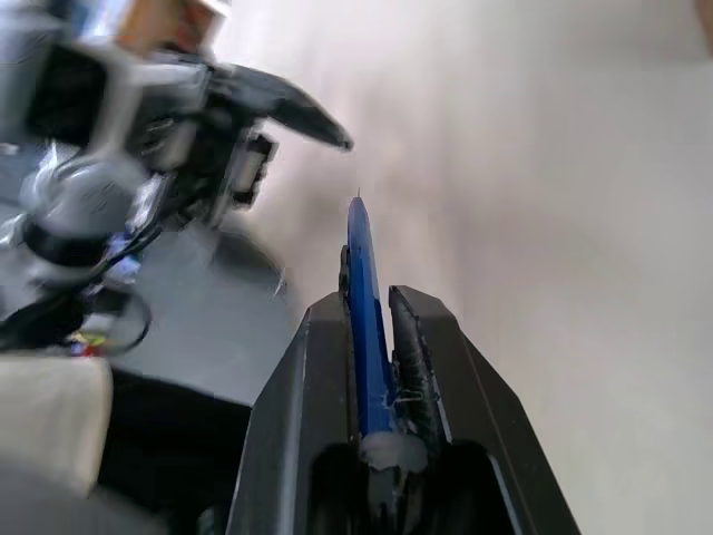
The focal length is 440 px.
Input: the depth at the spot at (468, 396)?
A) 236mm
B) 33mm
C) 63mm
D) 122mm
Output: C
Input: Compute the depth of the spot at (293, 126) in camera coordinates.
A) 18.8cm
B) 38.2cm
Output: A
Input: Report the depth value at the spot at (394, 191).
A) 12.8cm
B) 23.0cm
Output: B
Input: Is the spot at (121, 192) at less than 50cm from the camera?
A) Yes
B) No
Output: A
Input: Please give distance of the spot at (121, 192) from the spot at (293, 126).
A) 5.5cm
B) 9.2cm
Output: B
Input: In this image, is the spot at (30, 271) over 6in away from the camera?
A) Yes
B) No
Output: A
